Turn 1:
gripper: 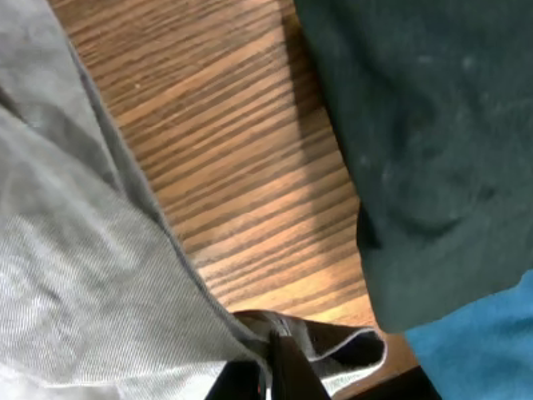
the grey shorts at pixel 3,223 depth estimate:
5.3 inches
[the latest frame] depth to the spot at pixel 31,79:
4.7 inches
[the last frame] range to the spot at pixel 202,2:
4.7 inches
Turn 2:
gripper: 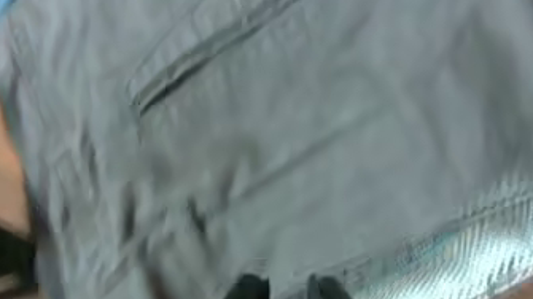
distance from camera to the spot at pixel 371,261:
7.0 inches
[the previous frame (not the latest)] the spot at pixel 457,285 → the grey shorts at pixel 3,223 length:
7.0 inches
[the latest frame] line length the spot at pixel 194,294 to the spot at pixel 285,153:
2.9 inches
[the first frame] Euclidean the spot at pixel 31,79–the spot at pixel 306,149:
3.5 inches
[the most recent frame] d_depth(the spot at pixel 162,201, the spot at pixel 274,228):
1.7 inches
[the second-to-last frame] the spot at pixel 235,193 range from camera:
6.3 inches
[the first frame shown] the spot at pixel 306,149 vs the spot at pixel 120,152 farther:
The spot at pixel 306,149
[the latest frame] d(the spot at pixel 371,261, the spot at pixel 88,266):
6.5 inches
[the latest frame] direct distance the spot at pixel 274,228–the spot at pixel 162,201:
2.7 inches
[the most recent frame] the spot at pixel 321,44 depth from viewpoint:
8.3 inches
